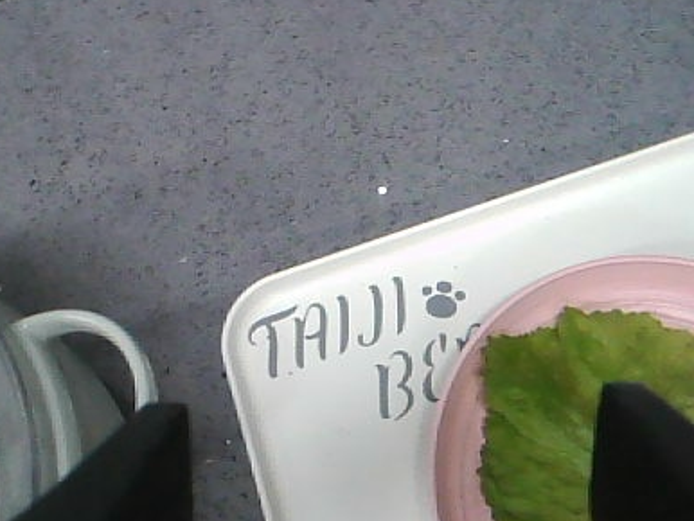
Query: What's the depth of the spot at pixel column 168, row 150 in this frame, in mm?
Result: 492mm
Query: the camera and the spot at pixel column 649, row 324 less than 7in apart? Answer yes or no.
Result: no
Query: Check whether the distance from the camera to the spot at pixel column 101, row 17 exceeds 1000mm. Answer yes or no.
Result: no
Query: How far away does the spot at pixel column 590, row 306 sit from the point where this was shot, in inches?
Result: 17in
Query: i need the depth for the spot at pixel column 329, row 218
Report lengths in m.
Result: 0.46m
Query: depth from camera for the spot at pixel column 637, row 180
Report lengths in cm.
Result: 45cm
